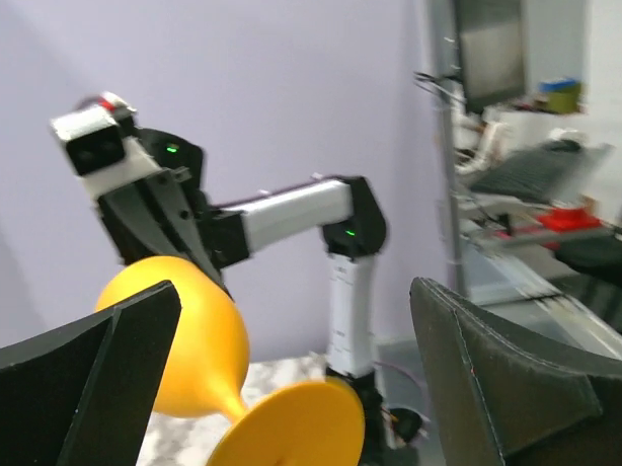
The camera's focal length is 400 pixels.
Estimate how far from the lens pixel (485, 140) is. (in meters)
~1.849 m.
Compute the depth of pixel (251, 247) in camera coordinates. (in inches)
~18.2 in.
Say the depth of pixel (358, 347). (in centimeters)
~62.1 cm.
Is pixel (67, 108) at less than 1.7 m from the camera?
Yes.
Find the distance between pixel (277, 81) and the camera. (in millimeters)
~797 mm.
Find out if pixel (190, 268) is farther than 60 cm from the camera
No.
